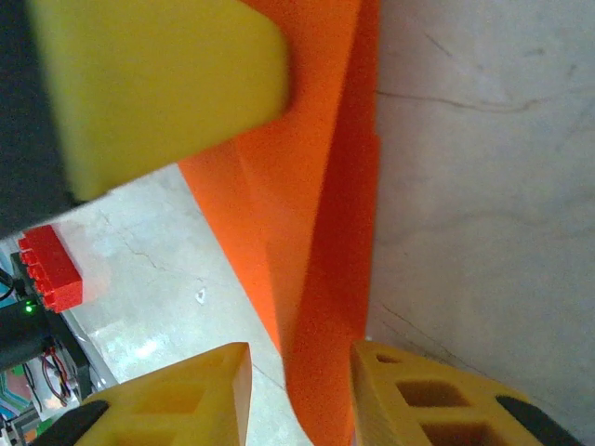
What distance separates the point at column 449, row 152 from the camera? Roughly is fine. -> Somewhere near 7 centimeters.
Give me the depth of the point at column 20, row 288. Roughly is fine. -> I'd estimate 42 centimeters.
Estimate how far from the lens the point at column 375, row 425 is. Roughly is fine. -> The camera is 7 centimeters from the point at column 375, row 425.
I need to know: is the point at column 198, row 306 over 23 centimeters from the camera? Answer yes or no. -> no
